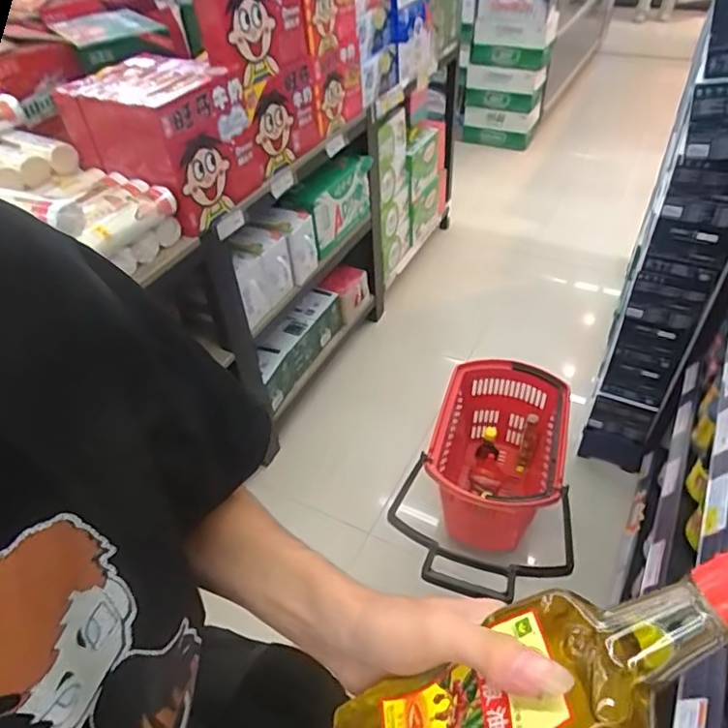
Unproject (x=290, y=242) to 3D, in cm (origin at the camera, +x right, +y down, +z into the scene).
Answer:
(-19.2, -32.0, 146.4)

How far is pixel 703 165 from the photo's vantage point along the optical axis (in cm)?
104.1

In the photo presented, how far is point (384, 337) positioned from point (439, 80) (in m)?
1.216

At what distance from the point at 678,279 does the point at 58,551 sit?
4.272ft

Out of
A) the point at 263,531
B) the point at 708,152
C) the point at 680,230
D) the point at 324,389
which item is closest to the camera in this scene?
the point at 263,531

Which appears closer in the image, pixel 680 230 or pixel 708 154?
pixel 708 154

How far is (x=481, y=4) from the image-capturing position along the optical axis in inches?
91.78

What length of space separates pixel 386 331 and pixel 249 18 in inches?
45.34

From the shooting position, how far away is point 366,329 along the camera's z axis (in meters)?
2.085

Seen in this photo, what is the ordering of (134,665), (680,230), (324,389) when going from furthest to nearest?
(324,389) → (680,230) → (134,665)

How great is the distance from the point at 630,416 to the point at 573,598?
1393 millimetres

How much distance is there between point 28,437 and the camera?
0.761 feet

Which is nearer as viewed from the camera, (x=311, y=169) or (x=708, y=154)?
(x=708, y=154)

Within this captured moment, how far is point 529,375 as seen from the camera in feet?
4.843

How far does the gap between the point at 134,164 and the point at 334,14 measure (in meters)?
0.597

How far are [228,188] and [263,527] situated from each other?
3.167 feet

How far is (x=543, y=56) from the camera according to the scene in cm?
243.9

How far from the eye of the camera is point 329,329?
1.771 m

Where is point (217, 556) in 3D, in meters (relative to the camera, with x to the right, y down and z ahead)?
(-0.100, 0.132, 0.381)

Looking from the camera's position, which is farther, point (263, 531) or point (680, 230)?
point (680, 230)

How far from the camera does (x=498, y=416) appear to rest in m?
1.577

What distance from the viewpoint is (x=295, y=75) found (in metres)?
1.246

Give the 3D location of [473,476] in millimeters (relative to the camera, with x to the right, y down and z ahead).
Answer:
(284, 291, 1438)
